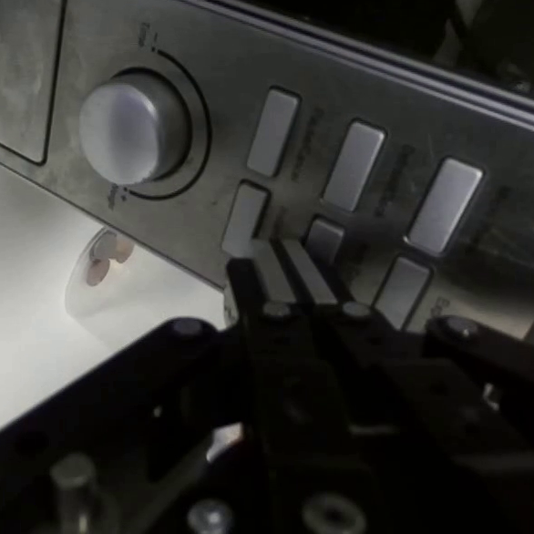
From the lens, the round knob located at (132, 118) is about 16.8 cm away.
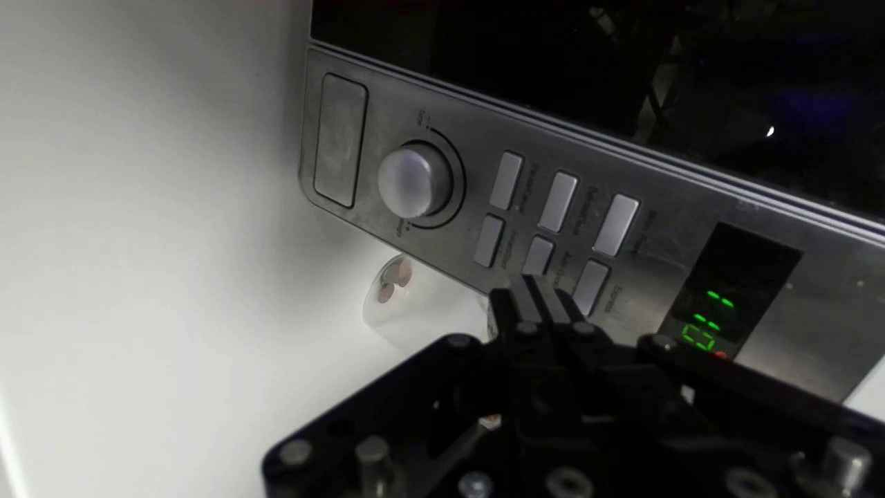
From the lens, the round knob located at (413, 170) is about 19.3 cm away.
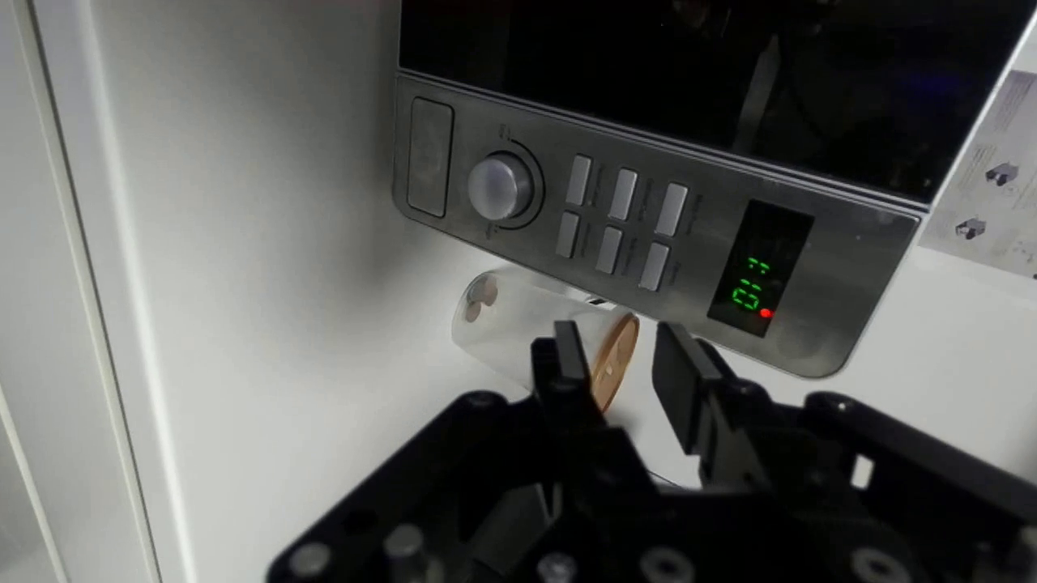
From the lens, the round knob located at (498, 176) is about 26.0 cm away.
